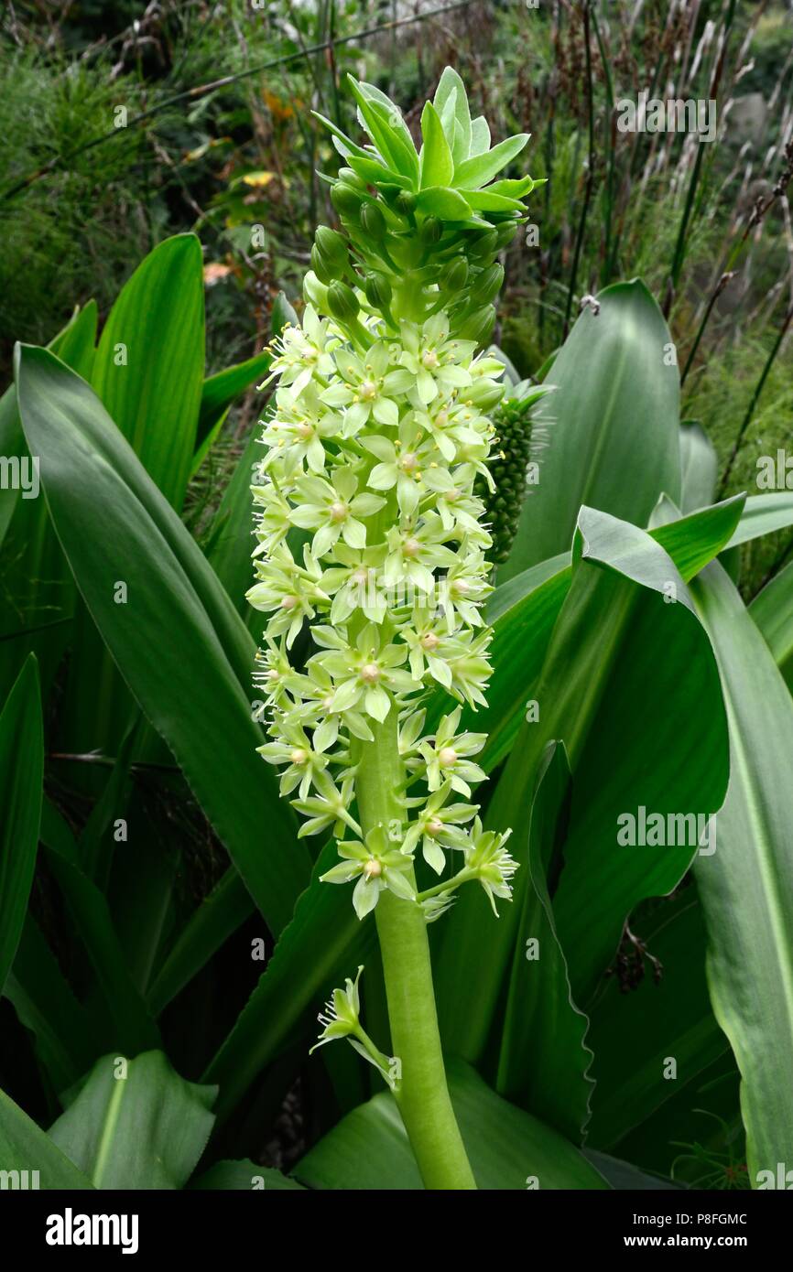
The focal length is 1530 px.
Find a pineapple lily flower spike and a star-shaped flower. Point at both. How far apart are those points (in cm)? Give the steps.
Pineapple lily flower spike: at (394, 556), depth ≈ 54.4 cm
Star-shaped flower: at (372, 870), depth ≈ 55.0 cm
Gap in the image plane ≈ 11.3 cm
Depth gap = 55.0 - 54.4 = 0.6 cm
Straight-line distance = √(gap in the image plane² + depth gap²) = √(11.3² + 0.6²) = 11.3 cm
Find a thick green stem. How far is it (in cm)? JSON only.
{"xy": [410, 986], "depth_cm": 58.1}
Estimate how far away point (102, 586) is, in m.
0.724
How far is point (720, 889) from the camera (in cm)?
66.8
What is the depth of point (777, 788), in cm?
70.9
